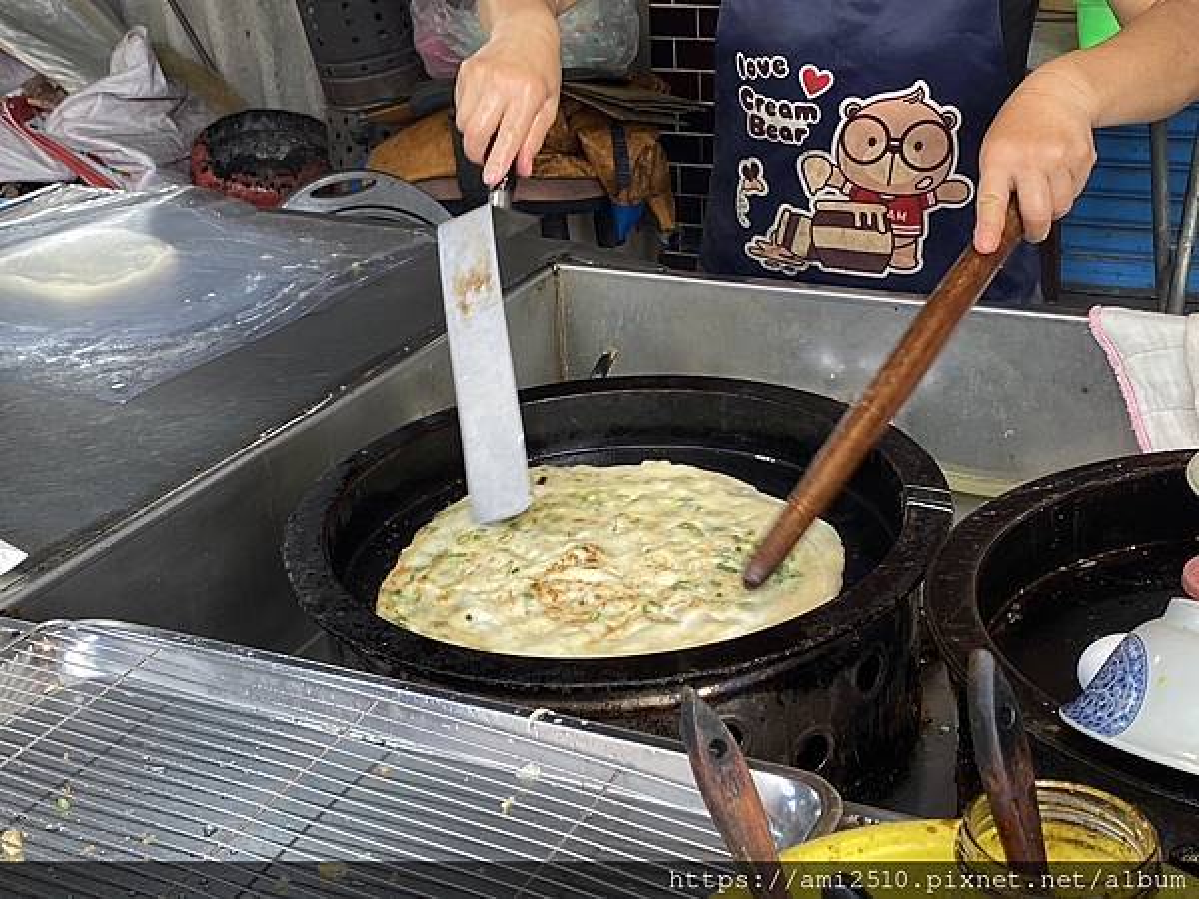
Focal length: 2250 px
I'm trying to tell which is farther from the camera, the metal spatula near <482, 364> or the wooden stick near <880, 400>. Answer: The metal spatula.
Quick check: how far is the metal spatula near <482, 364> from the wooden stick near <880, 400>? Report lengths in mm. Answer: 319 mm.
